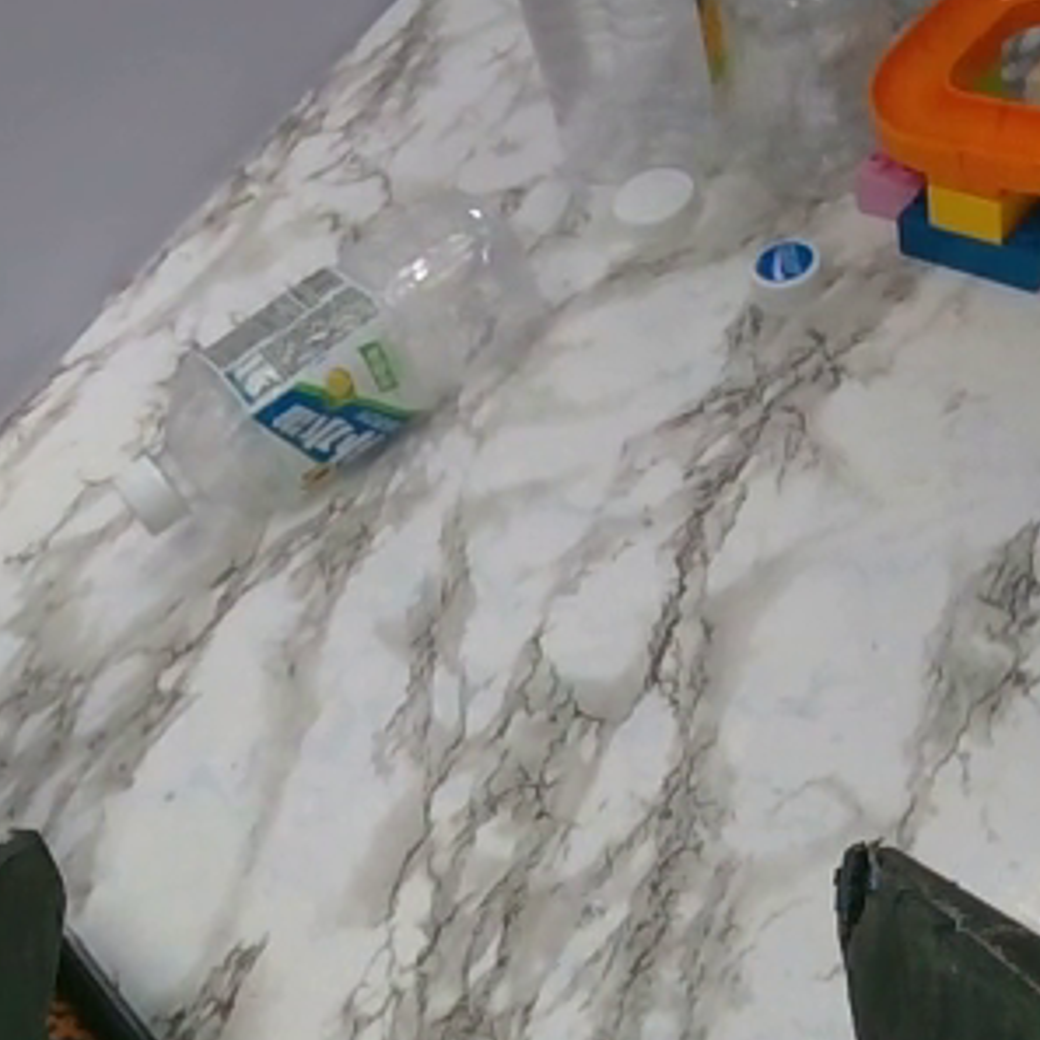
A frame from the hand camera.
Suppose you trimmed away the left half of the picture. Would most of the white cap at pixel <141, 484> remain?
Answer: No
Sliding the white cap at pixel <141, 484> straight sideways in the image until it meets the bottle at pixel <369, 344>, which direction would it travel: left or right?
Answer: Right
